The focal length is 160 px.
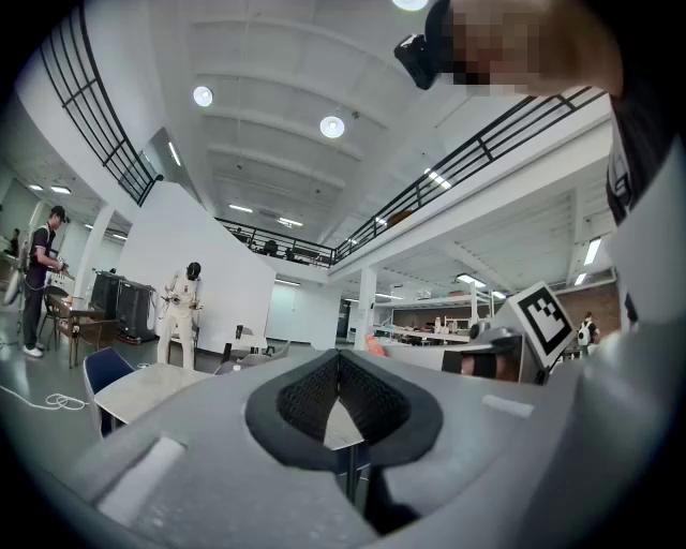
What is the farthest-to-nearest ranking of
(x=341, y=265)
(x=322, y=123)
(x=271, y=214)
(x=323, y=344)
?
(x=271, y=214)
(x=323, y=344)
(x=341, y=265)
(x=322, y=123)

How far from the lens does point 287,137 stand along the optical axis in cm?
412.2

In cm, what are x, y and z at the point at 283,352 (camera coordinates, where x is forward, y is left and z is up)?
(204.9, 79.6, -110.3)

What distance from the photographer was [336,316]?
21.162 ft

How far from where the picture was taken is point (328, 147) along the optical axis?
4476mm

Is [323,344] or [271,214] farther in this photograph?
[271,214]

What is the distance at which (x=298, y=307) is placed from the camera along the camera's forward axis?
5.973 metres

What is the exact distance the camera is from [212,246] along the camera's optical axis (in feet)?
9.717

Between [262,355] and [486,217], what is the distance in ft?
9.082

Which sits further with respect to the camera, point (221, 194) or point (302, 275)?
point (221, 194)

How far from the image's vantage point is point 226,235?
3.138 m

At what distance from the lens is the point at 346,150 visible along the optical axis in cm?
453.4

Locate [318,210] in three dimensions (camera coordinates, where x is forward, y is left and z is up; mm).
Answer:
(7395, 1051, 2969)

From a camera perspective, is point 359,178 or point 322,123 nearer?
point 322,123

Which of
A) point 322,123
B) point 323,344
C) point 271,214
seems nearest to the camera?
point 322,123

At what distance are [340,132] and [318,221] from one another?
5.404 meters

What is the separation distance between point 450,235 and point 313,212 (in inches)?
267.61

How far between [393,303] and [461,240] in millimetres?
1596

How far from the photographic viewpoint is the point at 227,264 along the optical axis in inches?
120.40

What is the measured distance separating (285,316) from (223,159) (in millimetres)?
6499

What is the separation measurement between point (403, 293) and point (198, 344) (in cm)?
393.7

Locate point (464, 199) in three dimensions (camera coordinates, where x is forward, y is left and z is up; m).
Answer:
(1.566, -1.479, 0.874)

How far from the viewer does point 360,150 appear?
451.1 cm
